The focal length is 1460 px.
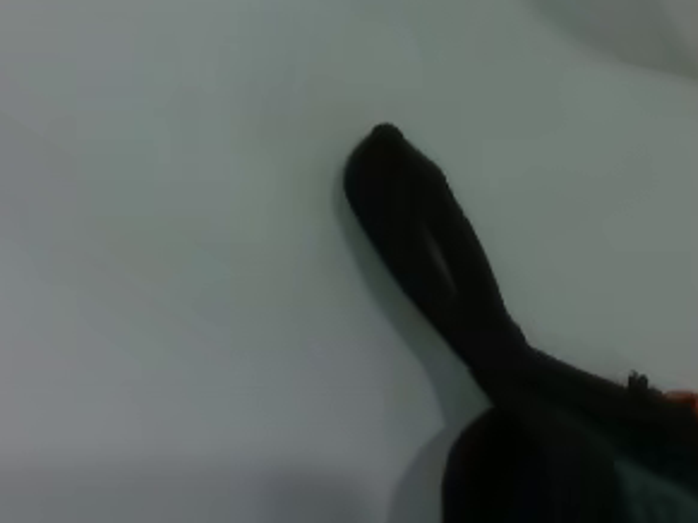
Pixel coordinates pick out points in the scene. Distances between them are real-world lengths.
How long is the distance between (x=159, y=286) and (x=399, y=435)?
0.042 m

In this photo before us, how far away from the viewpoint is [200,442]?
21.3cm

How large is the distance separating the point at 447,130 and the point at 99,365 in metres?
0.067

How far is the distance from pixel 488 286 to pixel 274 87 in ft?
0.156

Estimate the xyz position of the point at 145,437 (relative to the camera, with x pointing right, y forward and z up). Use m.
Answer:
(-0.029, 0.212, -0.025)

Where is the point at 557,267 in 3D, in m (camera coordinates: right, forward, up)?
(0.033, 0.228, -0.001)

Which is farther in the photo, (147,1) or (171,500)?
(147,1)

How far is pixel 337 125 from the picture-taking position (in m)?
0.233

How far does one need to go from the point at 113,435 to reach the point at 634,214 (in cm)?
8.8

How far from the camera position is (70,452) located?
0.690ft

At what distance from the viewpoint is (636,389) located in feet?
0.720

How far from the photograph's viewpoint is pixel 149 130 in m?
0.229

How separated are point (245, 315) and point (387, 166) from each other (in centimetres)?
3.2

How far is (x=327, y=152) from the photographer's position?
0.231 metres

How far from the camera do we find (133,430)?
212mm

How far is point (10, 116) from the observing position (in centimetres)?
22.8

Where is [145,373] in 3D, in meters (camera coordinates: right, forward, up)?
(-0.030, 0.216, -0.016)

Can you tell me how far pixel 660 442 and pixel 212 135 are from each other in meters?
0.083

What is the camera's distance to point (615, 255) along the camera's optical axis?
23.0cm
